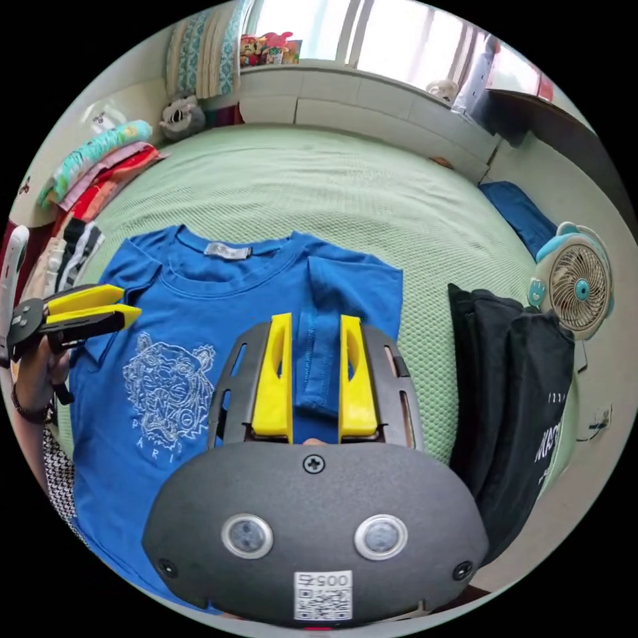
Please report the distance between the lens and pixel x=198, y=256. (Unit: mm) No need to be exact. Answer in a sentence.
Pixel x=198, y=256 sits about 192mm away.

does pixel x=401, y=202 exceed 200mm in distance from the camera
Yes.

What's the length of the vector from pixel x=198, y=256 to pixel x=194, y=260 in mm? No need to be exact. Tell me briefly.
Somewhere around 8mm.

Does pixel x=208, y=195 lie beyond 200mm of the camera?
Yes.

What's the range from the camera to pixel x=194, y=260 in mm? No need to be exact. Answer in a sentence.
The camera is 189mm from pixel x=194, y=260.

Determine whether pixel x=345, y=198 or pixel x=265, y=229 is closer to the camera. Answer in a sentence.
Pixel x=265, y=229 is in front.

Is the gap between the camera and pixel x=232, y=280 smaller than 130mm?
No.

how far away is pixel x=208, y=195 from pixel x=401, y=202
(Unit: mm) No need to be exact. Answer in a sentence.
I get 372mm.

